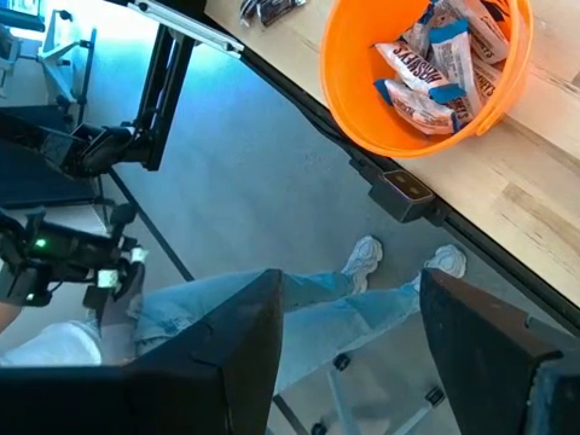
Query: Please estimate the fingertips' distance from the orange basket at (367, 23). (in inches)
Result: around 11.1 in
